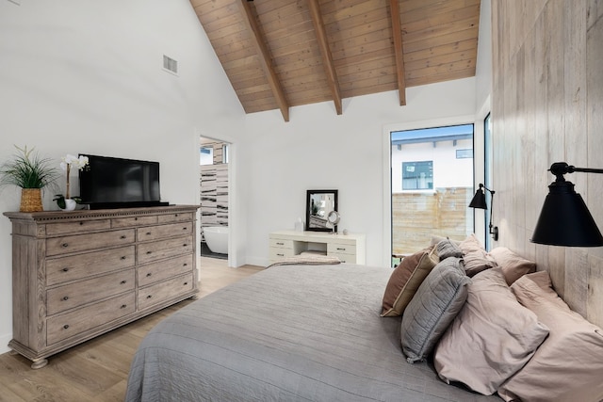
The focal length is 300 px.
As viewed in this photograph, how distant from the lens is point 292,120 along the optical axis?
5020 mm

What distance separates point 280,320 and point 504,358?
97cm

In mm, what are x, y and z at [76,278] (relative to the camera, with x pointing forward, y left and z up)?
(2408, 1821, -626)

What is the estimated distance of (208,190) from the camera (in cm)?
701

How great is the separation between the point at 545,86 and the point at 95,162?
340 centimetres

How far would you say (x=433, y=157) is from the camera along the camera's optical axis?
415 cm

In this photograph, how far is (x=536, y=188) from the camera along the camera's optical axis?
5.05ft

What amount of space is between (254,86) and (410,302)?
14.3ft

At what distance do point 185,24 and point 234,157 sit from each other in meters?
2.03

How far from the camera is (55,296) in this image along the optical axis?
89.5 inches

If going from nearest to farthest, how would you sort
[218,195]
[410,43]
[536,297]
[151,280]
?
[536,297] → [151,280] → [410,43] → [218,195]

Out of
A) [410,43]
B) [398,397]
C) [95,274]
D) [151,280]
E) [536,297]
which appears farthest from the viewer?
[410,43]

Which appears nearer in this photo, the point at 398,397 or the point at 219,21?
the point at 398,397

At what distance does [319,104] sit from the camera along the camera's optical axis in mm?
4773

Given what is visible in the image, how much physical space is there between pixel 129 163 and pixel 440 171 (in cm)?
384

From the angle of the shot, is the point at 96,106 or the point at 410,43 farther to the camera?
the point at 410,43

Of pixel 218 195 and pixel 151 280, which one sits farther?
pixel 218 195

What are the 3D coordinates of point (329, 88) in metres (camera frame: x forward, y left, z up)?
(4.50, -0.42, 1.70)

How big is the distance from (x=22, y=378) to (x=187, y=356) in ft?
5.45

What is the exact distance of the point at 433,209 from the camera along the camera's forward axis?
4160 mm

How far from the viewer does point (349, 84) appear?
441 centimetres

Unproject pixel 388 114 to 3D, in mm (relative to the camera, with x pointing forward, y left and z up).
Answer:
(4328, -1270, 1263)

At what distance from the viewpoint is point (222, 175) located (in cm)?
679
